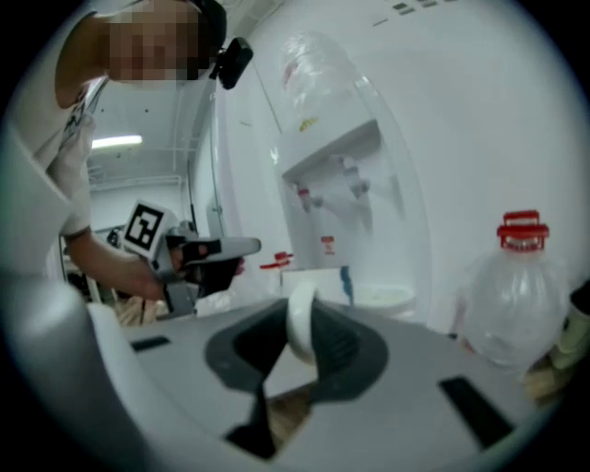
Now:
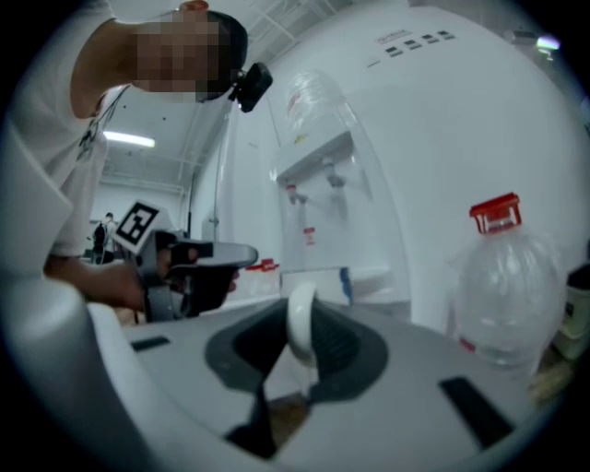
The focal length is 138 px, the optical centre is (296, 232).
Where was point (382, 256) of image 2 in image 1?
[408, 276]
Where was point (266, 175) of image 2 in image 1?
[267, 159]
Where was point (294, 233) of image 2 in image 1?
[310, 240]
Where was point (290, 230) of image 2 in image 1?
[305, 235]
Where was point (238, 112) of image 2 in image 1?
[223, 90]
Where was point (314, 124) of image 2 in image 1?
[325, 105]
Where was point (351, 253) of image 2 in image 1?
[375, 269]
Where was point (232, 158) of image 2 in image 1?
[225, 143]
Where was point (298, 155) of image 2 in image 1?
[307, 147]
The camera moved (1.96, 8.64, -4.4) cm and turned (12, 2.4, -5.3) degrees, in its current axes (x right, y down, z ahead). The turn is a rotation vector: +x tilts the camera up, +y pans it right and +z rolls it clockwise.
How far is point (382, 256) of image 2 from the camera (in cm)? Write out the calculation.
In image 1: (408, 276)
Lens distortion: too large to triangulate
Depth ≈ 22.2 cm
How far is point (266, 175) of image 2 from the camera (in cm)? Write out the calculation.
In image 1: (267, 159)
Lens distortion: too large to triangulate
Depth ≈ 88.1 cm
